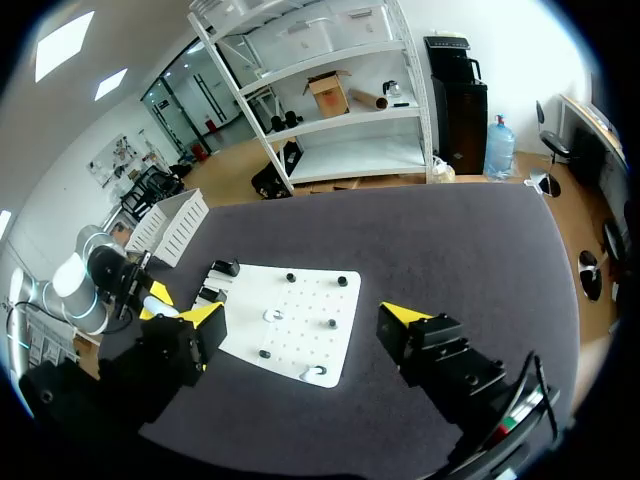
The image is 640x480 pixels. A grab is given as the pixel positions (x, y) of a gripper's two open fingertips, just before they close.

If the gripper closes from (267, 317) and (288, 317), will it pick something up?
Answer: Yes

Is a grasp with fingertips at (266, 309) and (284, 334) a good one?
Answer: Yes

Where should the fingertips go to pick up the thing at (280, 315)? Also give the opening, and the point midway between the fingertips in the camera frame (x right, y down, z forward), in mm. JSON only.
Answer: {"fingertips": [[259, 331], [294, 304]], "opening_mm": 64, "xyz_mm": [-43, 117, 272]}

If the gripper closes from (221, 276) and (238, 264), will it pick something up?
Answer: No

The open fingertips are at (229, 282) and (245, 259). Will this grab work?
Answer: Yes

